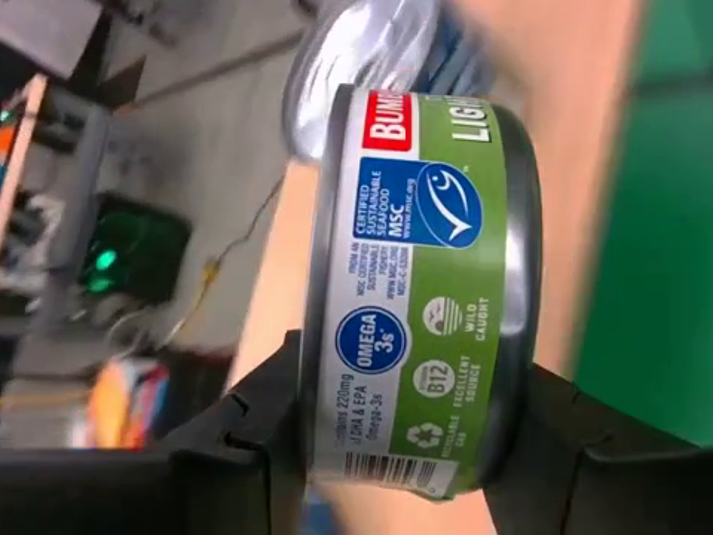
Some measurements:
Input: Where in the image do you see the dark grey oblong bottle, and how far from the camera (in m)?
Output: Not in this picture.
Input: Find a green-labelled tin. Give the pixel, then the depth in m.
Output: (x=431, y=283), 0.07 m
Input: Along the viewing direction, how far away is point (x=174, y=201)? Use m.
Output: 2.83
